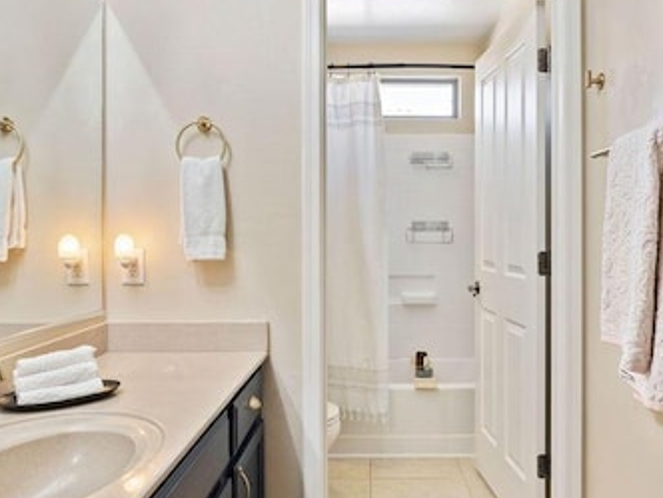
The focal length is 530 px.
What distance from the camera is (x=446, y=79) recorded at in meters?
3.46

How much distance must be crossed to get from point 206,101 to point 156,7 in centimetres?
37

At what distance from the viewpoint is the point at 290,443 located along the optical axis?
1.86m

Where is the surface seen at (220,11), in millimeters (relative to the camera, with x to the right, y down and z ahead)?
(-369, -811, 1910)

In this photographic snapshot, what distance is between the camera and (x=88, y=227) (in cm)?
187

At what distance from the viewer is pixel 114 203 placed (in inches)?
76.6

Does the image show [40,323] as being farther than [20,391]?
Yes

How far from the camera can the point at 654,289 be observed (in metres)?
1.20

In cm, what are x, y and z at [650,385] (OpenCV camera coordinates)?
(76, 32, 120)

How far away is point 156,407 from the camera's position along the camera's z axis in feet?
4.22

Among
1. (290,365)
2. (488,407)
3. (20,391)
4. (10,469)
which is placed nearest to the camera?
(10,469)

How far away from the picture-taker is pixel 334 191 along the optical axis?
9.63 ft

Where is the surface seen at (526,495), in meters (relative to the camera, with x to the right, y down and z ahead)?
(0.77, 0.97, 2.00)

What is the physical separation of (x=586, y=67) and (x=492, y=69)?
2.49 feet

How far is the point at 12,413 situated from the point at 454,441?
2.27m

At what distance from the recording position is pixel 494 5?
2.84 metres

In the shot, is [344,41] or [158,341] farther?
[344,41]

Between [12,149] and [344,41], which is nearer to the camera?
[12,149]

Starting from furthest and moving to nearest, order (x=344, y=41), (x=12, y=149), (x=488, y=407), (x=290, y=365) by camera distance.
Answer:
(x=344, y=41)
(x=488, y=407)
(x=290, y=365)
(x=12, y=149)

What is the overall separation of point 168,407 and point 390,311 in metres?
2.25

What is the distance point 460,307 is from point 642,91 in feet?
7.00

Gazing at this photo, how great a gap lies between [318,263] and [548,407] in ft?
3.33

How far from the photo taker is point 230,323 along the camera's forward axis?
1.89 meters
